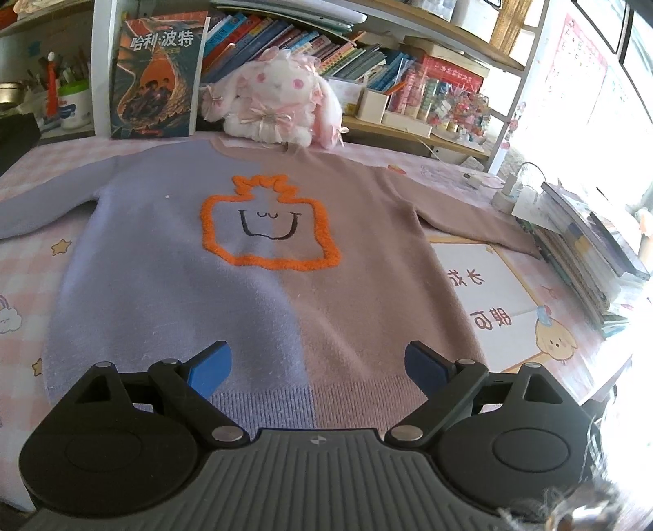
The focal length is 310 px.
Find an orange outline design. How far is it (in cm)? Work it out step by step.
Pixel: (286, 192)
Opposite edges: (202, 223), (328, 223)
Apparent size = 328 - 202 = 126 px
Real size ≈ 13.6 cm
Depth = focal length × real size / apparent size = 310 × 13.6 / 126 = 33.5 cm
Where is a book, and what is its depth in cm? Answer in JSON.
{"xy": [155, 87], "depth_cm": 39.0}
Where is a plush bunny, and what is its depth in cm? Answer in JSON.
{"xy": [275, 98], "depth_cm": 43.3}
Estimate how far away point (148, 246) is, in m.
0.251
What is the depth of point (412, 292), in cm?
28.4
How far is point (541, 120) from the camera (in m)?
0.923
